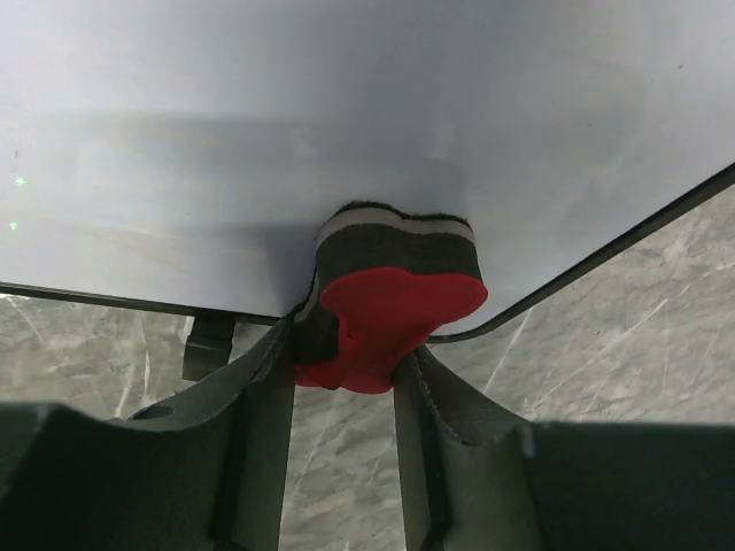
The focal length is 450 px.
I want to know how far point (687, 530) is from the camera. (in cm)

3.3

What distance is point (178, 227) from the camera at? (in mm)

121

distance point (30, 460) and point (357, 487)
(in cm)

20.8

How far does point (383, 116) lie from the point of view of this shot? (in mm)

97

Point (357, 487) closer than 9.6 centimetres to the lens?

Nope

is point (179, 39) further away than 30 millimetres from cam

Yep

